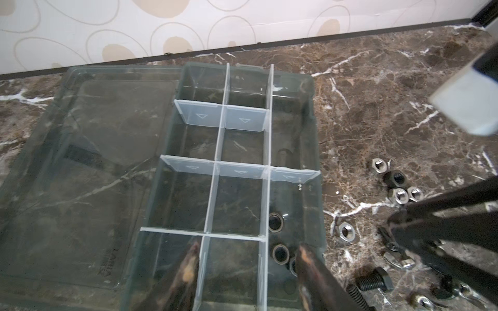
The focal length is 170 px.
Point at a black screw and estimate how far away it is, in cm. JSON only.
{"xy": [377, 280], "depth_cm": 20.4}
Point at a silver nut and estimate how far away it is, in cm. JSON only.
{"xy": [396, 195], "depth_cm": 25.7}
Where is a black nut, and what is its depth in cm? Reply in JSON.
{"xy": [395, 178], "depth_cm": 26.3}
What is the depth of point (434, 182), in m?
0.269
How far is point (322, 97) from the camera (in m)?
0.316
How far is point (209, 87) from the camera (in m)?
0.295
